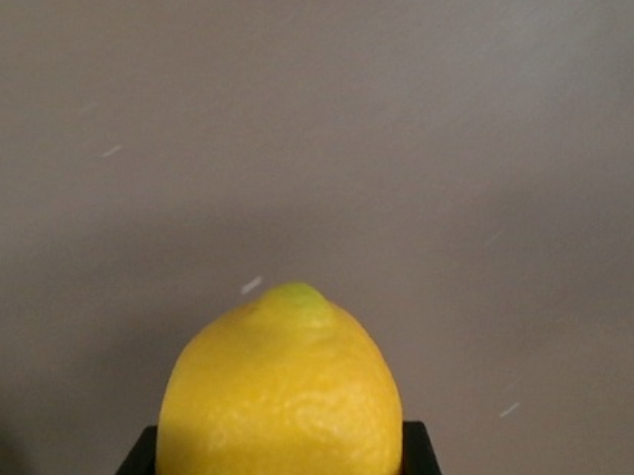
At which pixel can you see a lemon, and how far away, in centimetres? -> [281, 455], 12.2 cm
Can you tell how far the surface at [62, 401] is from the camera? In centimetres, please. -> In camera coordinates, the surface at [62, 401] has a depth of 33.8 cm.
